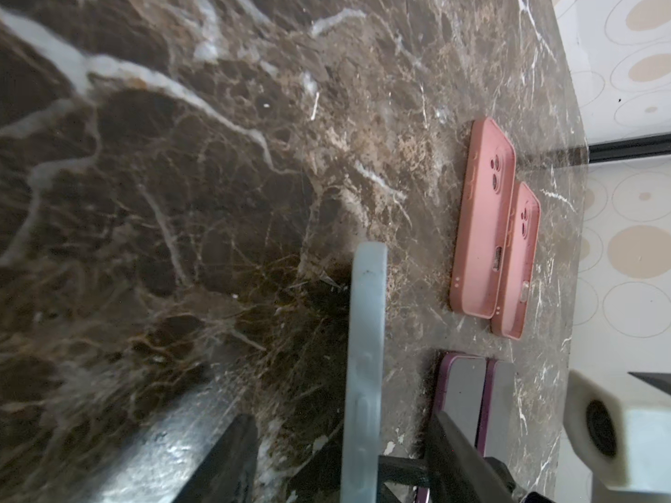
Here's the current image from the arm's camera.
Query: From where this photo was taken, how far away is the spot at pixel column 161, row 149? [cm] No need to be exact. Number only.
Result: 10
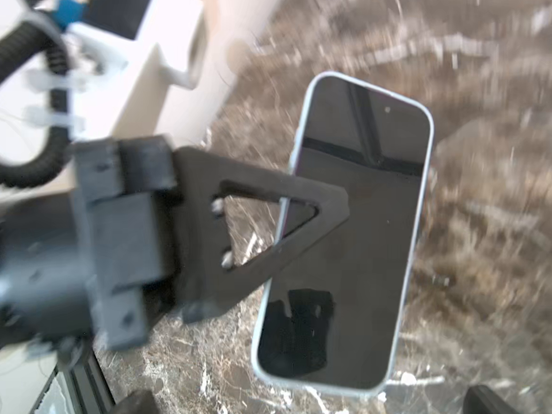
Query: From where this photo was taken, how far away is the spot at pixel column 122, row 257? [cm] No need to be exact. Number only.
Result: 10
